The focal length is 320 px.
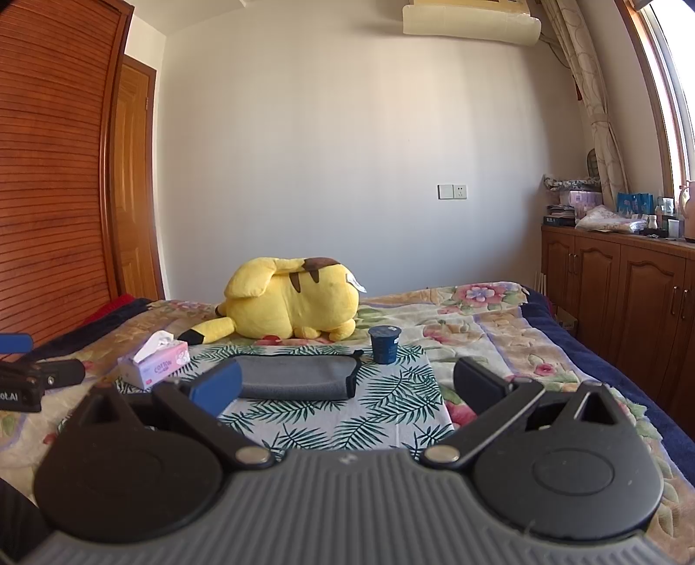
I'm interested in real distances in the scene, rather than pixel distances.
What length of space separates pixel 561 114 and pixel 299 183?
1725 millimetres

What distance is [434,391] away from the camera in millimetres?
516

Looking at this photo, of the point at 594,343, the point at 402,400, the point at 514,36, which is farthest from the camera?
the point at 514,36

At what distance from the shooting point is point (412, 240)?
1776 millimetres

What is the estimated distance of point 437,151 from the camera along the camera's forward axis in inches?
65.25

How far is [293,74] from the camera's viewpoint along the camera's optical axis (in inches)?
63.94

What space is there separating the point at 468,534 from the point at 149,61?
101.33 inches

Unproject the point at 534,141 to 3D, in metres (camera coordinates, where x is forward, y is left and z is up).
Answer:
(1.563, -1.112, 0.860)

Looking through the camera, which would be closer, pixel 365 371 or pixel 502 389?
pixel 502 389

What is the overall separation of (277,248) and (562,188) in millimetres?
1687

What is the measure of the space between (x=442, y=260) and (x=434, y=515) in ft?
5.983

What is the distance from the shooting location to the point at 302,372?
1.952 ft

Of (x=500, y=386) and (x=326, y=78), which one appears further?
(x=326, y=78)

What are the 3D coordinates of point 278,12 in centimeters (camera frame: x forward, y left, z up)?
(152.0, 47.3, 180.8)

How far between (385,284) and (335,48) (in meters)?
1.489

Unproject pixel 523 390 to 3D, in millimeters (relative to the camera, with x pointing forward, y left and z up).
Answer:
(78, -49, -30)

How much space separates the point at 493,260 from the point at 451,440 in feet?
6.169

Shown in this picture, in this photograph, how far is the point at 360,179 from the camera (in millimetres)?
1734

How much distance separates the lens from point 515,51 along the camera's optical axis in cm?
143.5

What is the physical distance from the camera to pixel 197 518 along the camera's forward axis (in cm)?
3.7

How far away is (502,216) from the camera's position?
1685mm

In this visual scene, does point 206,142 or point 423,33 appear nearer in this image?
point 423,33

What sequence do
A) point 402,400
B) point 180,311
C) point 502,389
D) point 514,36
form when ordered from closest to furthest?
point 502,389 → point 402,400 → point 180,311 → point 514,36
